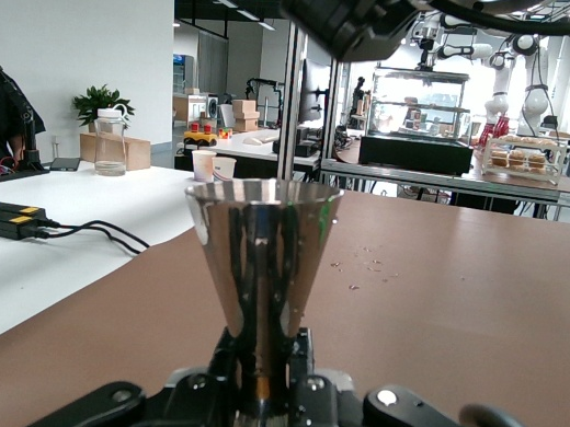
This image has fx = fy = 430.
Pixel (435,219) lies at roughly 107.7 cm from the camera.
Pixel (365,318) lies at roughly 56.1 cm from the camera.
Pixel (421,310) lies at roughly 59.2 cm from the camera.
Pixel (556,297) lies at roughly 67.3 cm from the camera.
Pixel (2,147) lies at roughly 120.1 cm from the camera.
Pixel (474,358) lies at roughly 48.8 cm from the camera.
